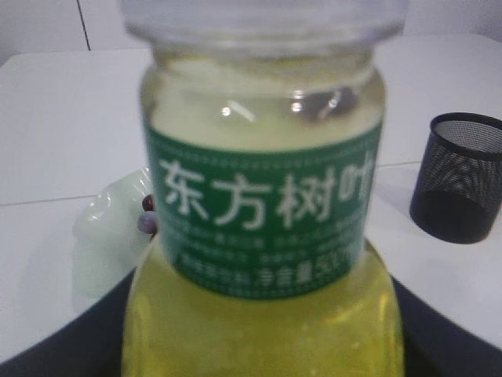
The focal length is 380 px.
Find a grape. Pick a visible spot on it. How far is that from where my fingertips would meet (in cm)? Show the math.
Where the fingertips would meet: pixel (258, 277), depth ≈ 12.0 cm
Grape: pixel (147, 221), depth ≈ 31.4 cm
Ahead = object depth − fingertip depth = 31.4 − 12.0 = 19.4 cm
Right of the fingertips ≈ -8.7 cm
Down from the fingertips ≈ 0.6 cm
Total distance = √(ahead² + right² + down²) = √(19.4² + (-8.7)² + 0.6²) = 21.3 cm
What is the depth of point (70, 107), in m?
0.675
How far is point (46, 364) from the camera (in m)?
0.064
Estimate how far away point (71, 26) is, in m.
0.893
